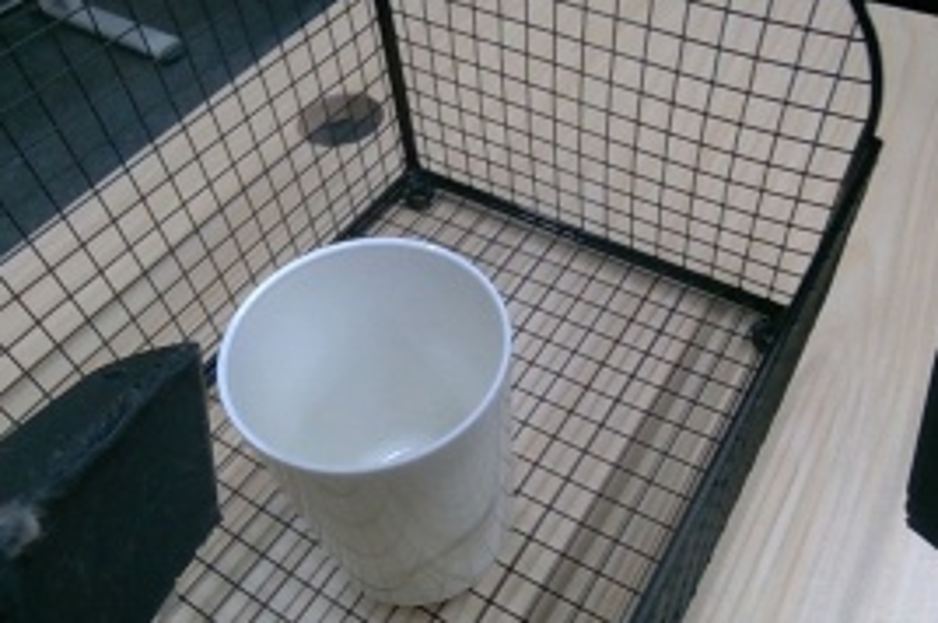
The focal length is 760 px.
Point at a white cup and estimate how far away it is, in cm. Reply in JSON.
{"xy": [362, 365], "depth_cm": 24.6}
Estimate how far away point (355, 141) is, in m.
0.421
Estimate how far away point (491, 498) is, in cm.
21.5
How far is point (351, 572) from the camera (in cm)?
22.8
